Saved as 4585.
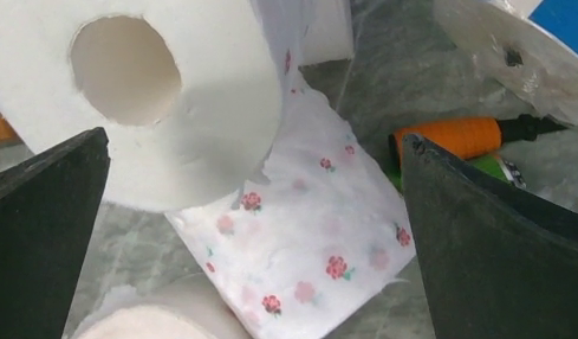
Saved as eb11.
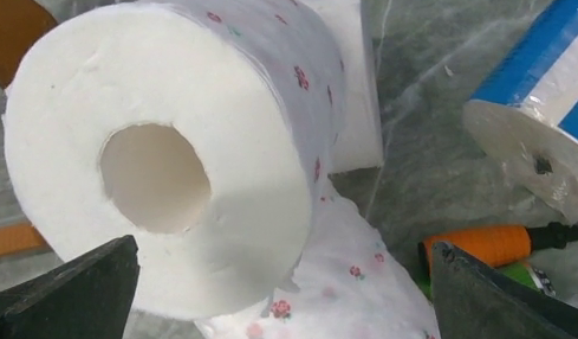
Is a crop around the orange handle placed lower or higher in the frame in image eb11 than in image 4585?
lower
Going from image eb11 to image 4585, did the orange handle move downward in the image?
no
